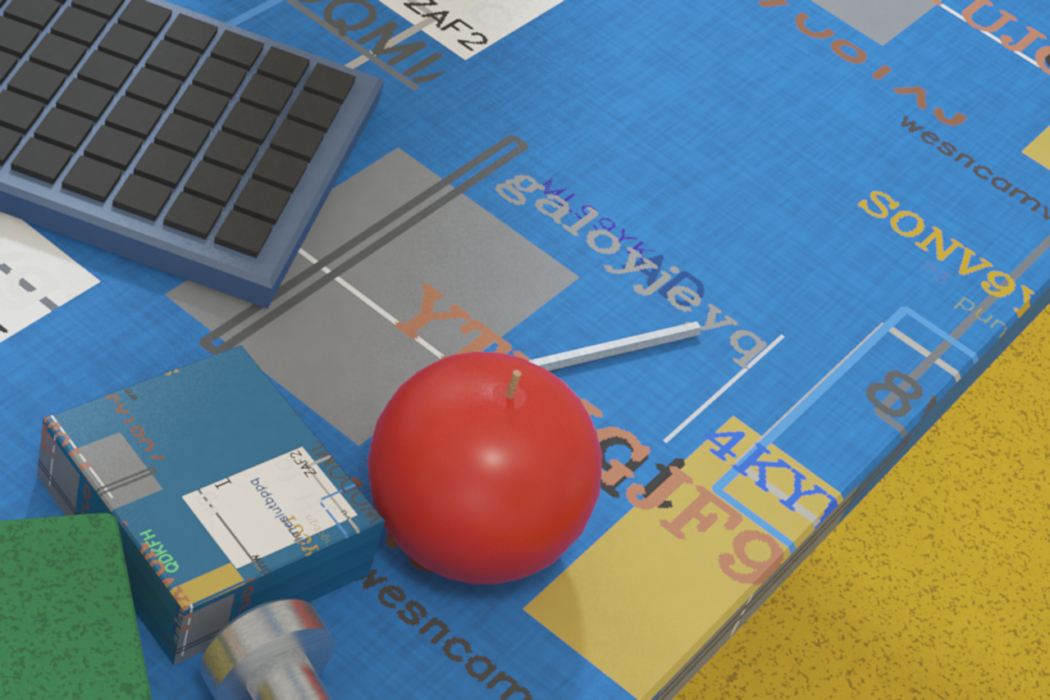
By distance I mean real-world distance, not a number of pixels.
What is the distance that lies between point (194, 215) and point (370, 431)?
0.10 meters

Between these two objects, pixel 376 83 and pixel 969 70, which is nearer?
pixel 376 83

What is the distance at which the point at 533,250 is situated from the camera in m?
0.78

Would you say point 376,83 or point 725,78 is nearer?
point 376,83

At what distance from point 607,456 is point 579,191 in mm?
138

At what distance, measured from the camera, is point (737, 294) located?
78.7 cm

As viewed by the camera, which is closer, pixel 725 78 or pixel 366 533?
pixel 366 533

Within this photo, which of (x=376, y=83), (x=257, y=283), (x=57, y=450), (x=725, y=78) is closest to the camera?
(x=57, y=450)

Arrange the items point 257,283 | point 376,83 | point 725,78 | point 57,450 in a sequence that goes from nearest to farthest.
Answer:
point 57,450 → point 257,283 → point 376,83 → point 725,78

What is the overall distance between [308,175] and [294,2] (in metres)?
0.12

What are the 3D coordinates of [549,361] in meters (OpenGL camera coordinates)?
(0.009, -0.004, -0.731)

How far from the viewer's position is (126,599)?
57.8 cm

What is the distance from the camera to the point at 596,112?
845 millimetres

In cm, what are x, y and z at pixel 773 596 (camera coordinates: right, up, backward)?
(21.8, -21.6, -180.6)

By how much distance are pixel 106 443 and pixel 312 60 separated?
9.04 inches

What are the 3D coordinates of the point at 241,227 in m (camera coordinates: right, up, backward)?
(-0.100, 0.043, -0.724)

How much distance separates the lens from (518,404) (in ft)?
2.05

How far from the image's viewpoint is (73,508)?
2.078 ft

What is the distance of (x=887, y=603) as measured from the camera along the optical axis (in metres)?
1.83

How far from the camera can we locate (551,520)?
0.62m

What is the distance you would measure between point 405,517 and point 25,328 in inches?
6.22

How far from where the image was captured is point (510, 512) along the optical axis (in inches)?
24.27

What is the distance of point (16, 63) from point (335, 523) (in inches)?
9.61
